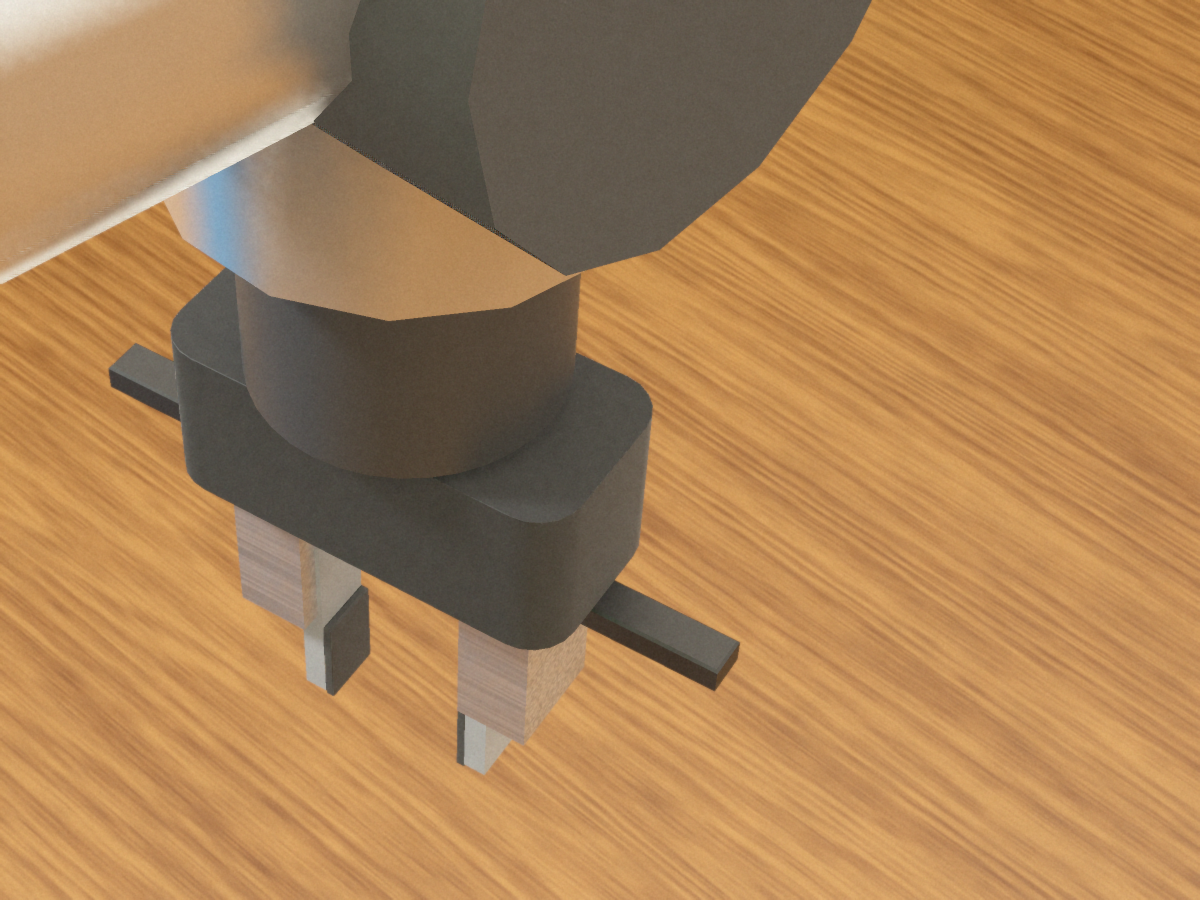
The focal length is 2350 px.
Which is nearer in depth, the spot at (485, 27) or the spot at (229, 378)?

The spot at (485, 27)

The spot at (1157, 132) — depth in m? A rough figure will do.

2.1 metres

Determine whether the spot at (813, 689) or the spot at (359, 615) is closer to the camera.

The spot at (359, 615)

Could you estimate how far the spot at (776, 759) is from the camera in m? A rough figure will do.

1.6 metres

Estimate depth: the spot at (469, 885). [m] A rough figure will do.

1.5 metres

